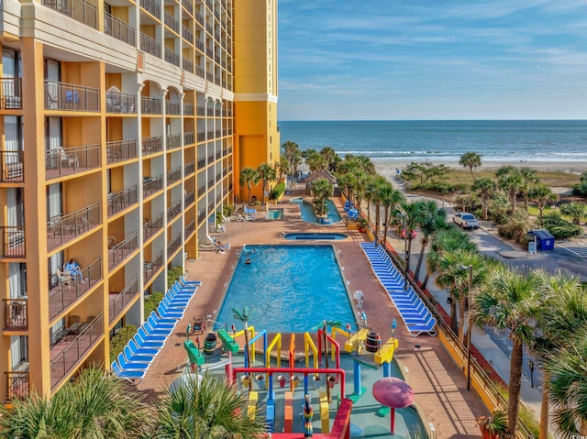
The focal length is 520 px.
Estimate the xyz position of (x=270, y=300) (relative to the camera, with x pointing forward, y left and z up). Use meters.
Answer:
(30.09, 1.35, -4.67)

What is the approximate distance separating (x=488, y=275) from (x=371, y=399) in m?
6.16

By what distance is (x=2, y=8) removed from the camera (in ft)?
42.2

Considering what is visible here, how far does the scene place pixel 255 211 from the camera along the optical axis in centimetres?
5512

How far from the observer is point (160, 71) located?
27.1 metres

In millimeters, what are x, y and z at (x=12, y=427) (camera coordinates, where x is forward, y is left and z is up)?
(9062, 4900, -3629)

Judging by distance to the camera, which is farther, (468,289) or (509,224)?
(509,224)

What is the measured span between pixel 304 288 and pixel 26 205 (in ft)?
67.2

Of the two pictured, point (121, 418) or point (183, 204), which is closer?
point (121, 418)

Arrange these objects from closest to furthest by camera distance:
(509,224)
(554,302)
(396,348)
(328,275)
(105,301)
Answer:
(554,302) → (105,301) → (396,348) → (328,275) → (509,224)

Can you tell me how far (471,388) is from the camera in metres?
18.8

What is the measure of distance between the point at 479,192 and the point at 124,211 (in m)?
40.9

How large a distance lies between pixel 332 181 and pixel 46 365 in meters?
58.0

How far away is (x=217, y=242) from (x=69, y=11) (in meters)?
26.1

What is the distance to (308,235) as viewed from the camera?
149 feet

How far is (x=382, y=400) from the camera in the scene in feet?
52.1

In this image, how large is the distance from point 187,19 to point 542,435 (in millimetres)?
31007

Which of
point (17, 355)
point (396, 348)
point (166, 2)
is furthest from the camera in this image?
point (166, 2)

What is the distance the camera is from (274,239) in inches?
1726

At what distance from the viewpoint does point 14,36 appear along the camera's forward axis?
1346 cm

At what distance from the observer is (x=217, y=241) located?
41719mm

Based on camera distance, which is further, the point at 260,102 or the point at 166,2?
the point at 260,102

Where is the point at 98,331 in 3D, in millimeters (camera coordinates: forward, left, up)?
(18578, 6964, -3998)
